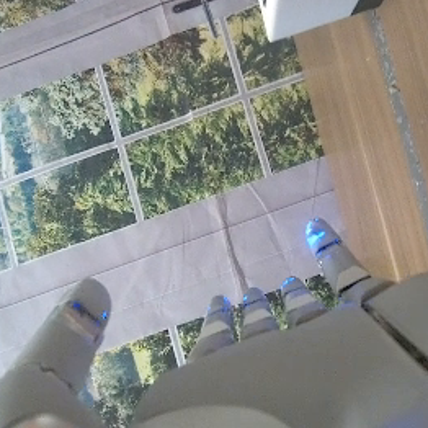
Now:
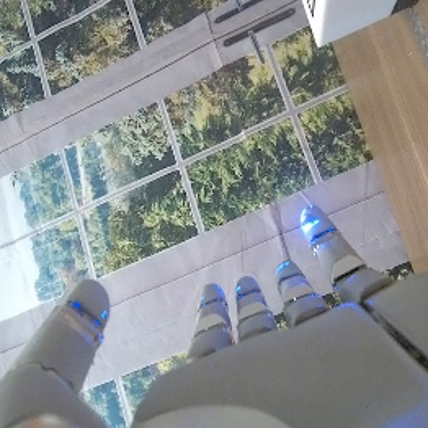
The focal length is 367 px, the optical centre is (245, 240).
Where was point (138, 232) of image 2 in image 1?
[67, 215]
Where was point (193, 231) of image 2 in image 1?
[131, 217]
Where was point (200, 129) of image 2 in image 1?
[142, 105]
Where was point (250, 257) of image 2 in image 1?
[192, 249]
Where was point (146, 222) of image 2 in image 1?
[77, 205]
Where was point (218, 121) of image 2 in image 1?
[163, 98]
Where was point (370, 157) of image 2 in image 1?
[321, 153]
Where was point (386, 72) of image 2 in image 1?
[342, 71]
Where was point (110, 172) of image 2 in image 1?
[36, 144]
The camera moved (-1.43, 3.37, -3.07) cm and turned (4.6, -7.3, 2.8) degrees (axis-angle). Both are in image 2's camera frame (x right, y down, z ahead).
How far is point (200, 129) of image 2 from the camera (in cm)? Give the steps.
In image 1: (142, 105)
Lens distortion: small, but non-square pixels can throw off triangulation
Estimated depth ≈ 60.2 cm
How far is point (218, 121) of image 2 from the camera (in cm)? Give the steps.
In image 1: (163, 98)
Lens distortion: small, but non-square pixels can throw off triangulation
Estimated depth ≈ 59.9 cm
